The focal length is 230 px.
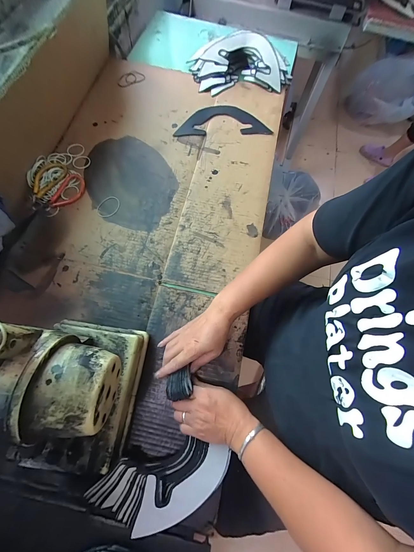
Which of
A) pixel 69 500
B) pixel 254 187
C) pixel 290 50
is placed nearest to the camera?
pixel 69 500

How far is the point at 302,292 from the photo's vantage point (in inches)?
19.11

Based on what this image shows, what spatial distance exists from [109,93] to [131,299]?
0.634 meters

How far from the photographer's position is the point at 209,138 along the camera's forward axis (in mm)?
641

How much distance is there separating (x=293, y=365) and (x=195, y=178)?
1.577 feet

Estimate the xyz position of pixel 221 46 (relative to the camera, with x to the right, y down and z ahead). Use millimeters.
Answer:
(42, -674, 683)

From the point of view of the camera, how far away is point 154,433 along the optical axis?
0.408 meters

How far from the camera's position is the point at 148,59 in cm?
104.2

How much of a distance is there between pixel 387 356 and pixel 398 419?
50 mm

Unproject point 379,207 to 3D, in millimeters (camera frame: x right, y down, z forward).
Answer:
(187, -74, 252)

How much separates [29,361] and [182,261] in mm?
324

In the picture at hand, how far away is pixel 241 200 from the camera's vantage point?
57.3cm

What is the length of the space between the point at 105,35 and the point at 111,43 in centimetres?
5.8

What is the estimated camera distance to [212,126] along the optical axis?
25.75 inches

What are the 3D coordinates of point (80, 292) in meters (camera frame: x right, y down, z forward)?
(-0.264, 0.033, 0.485)

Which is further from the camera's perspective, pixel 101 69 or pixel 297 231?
pixel 101 69

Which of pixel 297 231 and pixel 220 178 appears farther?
pixel 220 178

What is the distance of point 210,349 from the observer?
0.388 m

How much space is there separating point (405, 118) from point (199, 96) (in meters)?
1.898

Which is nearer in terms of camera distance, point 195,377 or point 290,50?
point 195,377

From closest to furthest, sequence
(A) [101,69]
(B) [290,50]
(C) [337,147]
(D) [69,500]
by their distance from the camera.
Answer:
(D) [69,500] → (A) [101,69] → (B) [290,50] → (C) [337,147]

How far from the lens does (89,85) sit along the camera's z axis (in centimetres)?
65.6

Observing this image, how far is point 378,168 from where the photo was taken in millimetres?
1615
